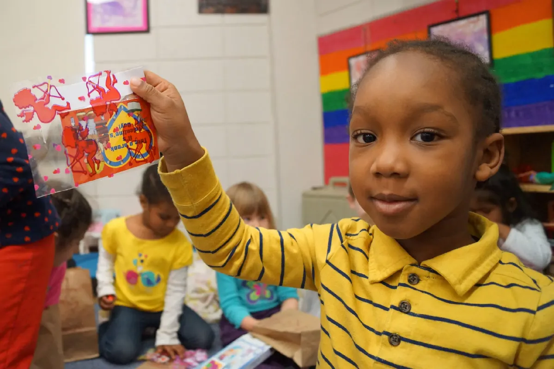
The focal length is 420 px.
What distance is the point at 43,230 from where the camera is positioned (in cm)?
89

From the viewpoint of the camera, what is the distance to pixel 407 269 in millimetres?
558

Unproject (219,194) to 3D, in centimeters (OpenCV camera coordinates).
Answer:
(-8, 1, 58)

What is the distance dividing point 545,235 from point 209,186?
1283 millimetres

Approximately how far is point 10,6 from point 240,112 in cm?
133

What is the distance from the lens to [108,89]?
0.54m

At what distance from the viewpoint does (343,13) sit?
2277mm

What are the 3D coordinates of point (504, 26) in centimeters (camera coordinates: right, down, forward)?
(91, -63, 168)

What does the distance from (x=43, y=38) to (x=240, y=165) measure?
126 cm

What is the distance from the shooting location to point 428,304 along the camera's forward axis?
53 centimetres

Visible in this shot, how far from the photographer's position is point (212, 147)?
2.41m

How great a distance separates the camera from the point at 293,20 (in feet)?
7.82

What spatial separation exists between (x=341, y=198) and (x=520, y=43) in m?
0.98

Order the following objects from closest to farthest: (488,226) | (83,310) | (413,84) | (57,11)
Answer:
(413,84)
(488,226)
(83,310)
(57,11)

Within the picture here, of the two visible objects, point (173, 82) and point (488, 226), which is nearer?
point (488, 226)

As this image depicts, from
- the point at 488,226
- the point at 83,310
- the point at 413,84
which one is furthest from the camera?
the point at 83,310

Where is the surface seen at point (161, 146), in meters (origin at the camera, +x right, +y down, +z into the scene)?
(-0.15, -0.05, 0.55)

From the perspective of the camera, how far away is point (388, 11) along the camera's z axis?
208 centimetres

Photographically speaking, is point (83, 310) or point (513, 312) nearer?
point (513, 312)

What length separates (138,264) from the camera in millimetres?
1401

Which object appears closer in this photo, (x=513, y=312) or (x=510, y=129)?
(x=513, y=312)

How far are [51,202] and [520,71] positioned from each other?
170 cm

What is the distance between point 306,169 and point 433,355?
76.9 inches
